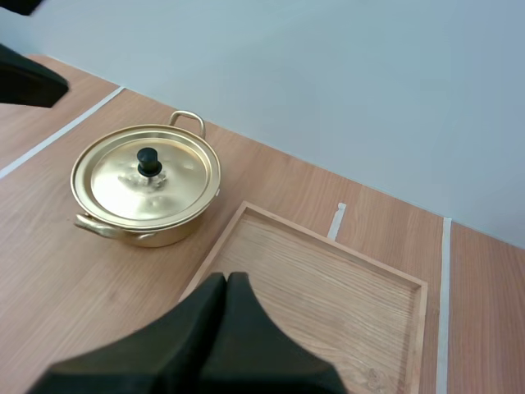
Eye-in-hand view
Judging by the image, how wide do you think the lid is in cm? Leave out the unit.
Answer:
16.8
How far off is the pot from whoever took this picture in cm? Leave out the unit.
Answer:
34.8
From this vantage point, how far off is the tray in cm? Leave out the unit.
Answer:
39.6
